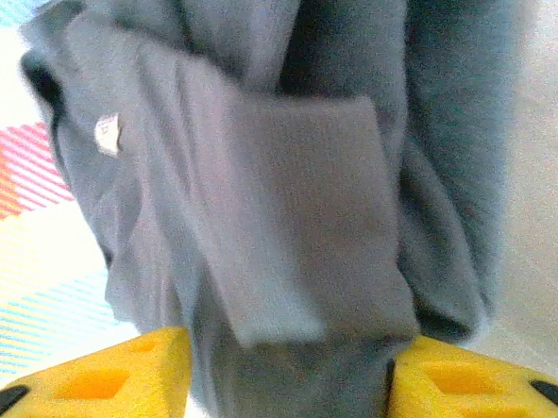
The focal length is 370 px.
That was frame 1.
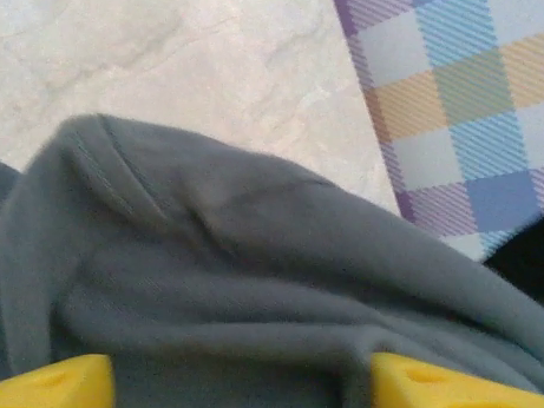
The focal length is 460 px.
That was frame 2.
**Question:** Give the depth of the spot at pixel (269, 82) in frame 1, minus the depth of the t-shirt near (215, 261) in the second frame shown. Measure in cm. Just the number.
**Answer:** -2.7

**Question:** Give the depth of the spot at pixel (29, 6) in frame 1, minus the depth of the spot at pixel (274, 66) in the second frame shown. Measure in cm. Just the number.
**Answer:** -16.6

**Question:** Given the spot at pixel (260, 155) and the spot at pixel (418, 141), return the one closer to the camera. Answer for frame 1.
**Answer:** spot at pixel (260, 155)

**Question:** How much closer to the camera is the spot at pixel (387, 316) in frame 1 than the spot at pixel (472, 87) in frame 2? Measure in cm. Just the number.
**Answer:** 59.3

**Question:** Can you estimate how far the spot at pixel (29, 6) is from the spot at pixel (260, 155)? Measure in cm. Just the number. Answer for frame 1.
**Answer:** 39.7

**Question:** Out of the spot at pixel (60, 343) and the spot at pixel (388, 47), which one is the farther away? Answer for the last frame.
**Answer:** spot at pixel (388, 47)

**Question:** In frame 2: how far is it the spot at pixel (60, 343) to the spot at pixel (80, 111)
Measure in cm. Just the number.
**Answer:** 24.9

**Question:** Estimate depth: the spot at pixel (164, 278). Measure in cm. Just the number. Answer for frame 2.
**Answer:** 9.9

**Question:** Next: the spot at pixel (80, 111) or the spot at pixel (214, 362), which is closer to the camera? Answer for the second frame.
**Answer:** spot at pixel (214, 362)

